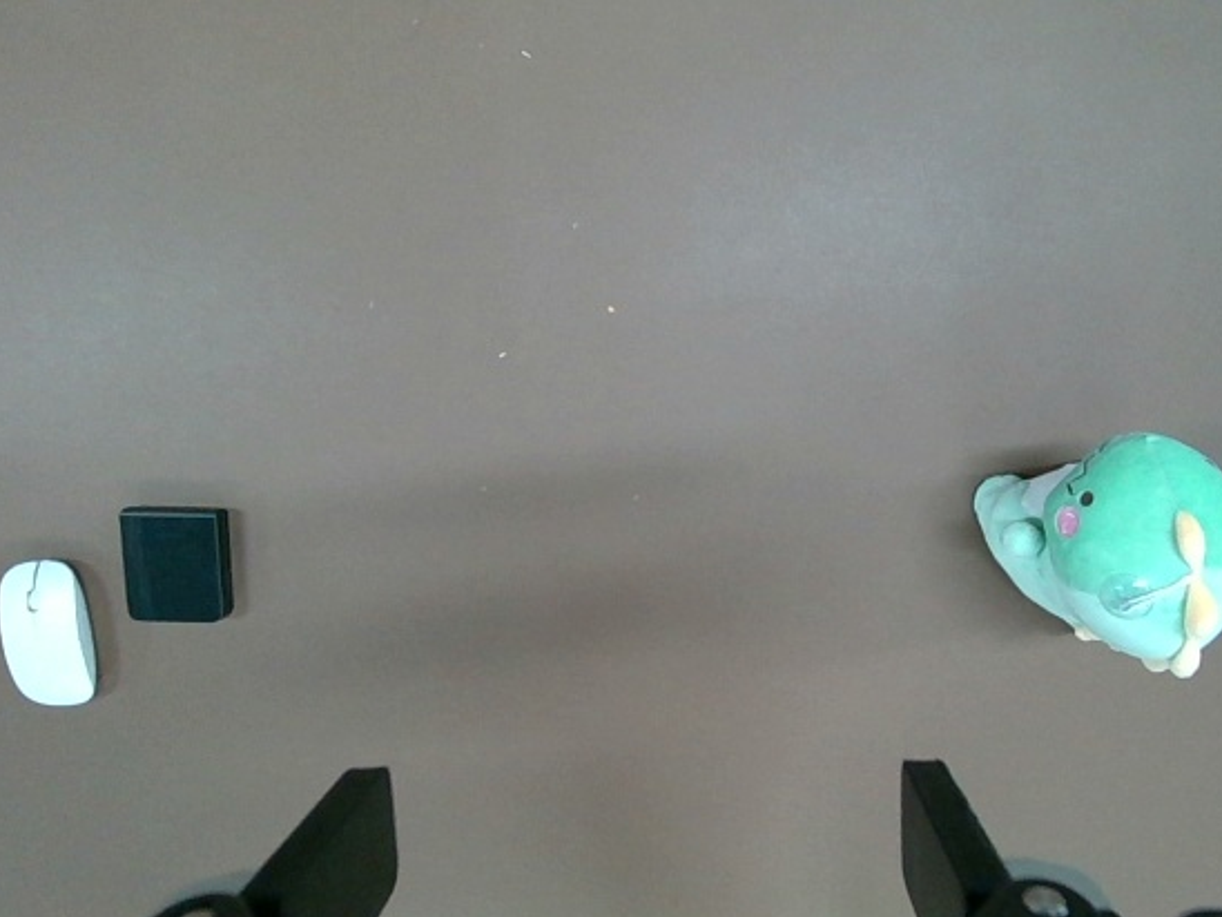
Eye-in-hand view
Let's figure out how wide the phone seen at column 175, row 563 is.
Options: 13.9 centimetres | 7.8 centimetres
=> 7.8 centimetres
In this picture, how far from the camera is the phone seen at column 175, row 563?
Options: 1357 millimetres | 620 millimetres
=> 620 millimetres
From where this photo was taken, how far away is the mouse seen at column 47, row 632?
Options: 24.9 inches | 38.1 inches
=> 24.9 inches
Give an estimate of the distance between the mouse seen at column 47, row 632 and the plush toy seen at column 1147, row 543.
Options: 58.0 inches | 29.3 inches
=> 29.3 inches
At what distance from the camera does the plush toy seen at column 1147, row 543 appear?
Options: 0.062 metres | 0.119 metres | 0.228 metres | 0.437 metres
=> 0.437 metres
